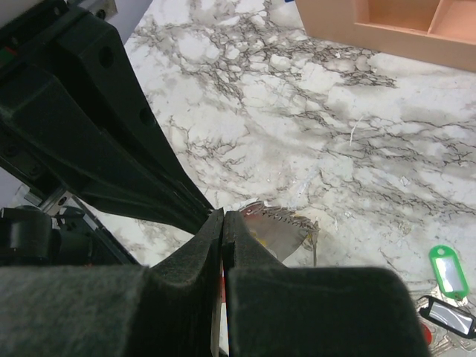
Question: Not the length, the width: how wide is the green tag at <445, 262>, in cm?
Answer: roughly 2.2 cm

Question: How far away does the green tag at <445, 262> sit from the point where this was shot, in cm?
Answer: roughly 27.3 cm

